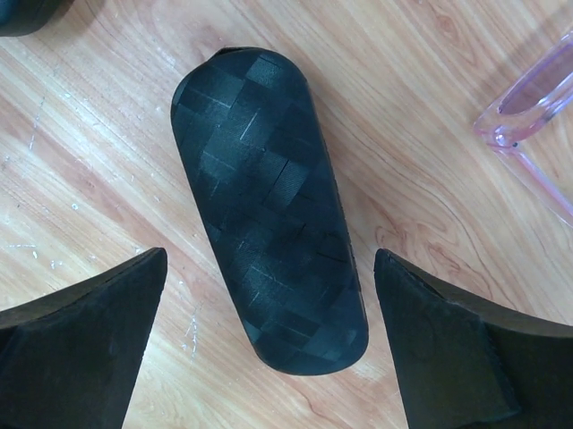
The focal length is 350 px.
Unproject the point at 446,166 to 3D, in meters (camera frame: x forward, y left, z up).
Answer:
(0.173, -0.081, 0.023)

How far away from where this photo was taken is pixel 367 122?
167 mm

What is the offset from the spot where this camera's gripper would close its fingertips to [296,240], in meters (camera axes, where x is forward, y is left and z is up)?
(-0.004, -0.012, 0.008)

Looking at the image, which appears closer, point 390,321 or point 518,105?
point 390,321

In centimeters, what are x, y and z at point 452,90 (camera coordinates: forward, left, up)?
(16.2, -7.9, 5.7)

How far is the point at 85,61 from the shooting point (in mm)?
161

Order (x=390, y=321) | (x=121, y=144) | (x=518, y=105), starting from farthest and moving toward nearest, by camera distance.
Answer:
1. (x=121, y=144)
2. (x=518, y=105)
3. (x=390, y=321)

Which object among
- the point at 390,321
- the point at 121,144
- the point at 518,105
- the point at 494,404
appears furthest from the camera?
the point at 121,144

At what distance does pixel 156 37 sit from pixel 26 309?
12.8 cm

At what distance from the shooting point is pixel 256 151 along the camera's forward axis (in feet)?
0.444

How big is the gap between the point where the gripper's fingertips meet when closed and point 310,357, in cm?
5.8

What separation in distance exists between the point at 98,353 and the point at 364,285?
0.139 meters

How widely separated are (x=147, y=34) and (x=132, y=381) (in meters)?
0.145

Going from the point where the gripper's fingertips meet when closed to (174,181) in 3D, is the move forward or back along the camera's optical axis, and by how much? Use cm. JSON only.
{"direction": "forward", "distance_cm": 3.0}

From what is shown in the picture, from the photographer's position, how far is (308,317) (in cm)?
15.8

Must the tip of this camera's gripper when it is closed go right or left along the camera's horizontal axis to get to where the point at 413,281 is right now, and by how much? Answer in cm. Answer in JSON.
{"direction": "right", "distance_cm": 4.6}

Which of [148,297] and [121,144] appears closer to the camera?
[148,297]

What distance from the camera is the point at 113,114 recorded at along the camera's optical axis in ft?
0.553

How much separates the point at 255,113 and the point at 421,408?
0.369 ft

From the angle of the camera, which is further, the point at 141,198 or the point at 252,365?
the point at 252,365

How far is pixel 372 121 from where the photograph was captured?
0.167 meters

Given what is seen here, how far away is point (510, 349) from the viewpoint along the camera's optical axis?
2.39 inches

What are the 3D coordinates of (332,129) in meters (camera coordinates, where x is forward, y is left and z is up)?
(0.169, -0.024, 0.040)

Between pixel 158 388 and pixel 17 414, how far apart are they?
17.1 centimetres

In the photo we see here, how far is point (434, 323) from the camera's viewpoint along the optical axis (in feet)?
0.299

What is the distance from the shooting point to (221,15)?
0.154 metres

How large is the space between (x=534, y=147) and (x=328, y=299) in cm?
12.7
